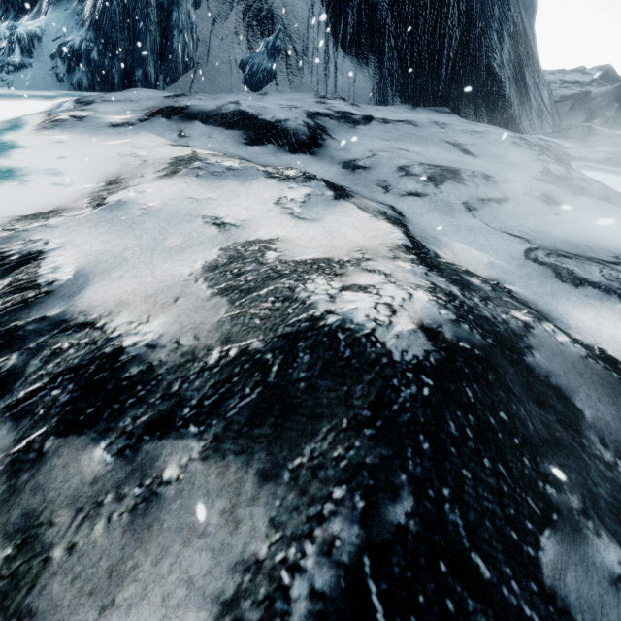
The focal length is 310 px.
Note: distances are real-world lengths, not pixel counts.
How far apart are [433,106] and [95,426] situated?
1807 centimetres

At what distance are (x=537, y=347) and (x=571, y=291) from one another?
213cm

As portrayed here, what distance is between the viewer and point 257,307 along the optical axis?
7.56 ft

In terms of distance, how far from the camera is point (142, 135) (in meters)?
7.19

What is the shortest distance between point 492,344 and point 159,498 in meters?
2.26

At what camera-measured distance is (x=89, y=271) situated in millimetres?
2951

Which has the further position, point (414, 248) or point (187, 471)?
point (414, 248)

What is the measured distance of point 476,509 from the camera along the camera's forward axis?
1.52 m

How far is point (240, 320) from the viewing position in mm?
2244

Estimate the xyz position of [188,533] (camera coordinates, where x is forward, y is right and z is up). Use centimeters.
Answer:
(144, -57, -104)

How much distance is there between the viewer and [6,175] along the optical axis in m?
5.21

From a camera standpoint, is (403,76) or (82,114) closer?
(82,114)

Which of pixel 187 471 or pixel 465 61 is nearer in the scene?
pixel 187 471

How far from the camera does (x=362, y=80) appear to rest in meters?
13.8

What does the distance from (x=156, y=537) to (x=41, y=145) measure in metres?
8.05

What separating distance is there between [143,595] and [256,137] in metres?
8.17

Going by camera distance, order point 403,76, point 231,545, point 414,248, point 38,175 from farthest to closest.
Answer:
point 403,76
point 38,175
point 414,248
point 231,545

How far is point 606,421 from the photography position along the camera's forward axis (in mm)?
2100

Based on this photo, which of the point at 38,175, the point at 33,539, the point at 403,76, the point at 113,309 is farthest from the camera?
the point at 403,76

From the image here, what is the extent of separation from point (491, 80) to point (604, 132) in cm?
611

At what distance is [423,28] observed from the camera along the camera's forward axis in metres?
14.3

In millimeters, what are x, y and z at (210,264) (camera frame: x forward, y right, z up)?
(3002, -971, 446)

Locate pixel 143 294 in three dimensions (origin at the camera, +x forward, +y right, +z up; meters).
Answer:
(2.66, -1.44, 0.14)
